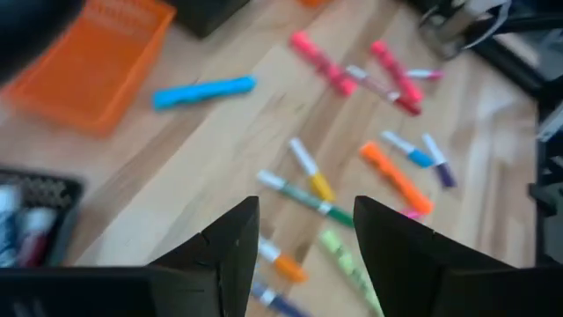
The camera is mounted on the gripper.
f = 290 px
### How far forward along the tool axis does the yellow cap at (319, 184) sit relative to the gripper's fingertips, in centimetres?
20.5 centimetres.

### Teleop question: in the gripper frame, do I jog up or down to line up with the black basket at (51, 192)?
Down.

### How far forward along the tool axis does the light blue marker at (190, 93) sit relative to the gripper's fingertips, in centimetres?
22.1 centimetres.

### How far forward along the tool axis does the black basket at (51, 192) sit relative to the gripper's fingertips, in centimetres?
9.9 centimetres.

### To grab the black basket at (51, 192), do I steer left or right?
Left.

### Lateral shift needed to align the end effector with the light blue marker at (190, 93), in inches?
Left: 4.4 inches.

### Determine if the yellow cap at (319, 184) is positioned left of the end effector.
Nope.

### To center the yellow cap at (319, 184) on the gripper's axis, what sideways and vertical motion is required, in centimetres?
Right: 3.1 centimetres, down: 8.2 centimetres.

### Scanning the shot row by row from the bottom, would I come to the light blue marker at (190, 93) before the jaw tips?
Nope.

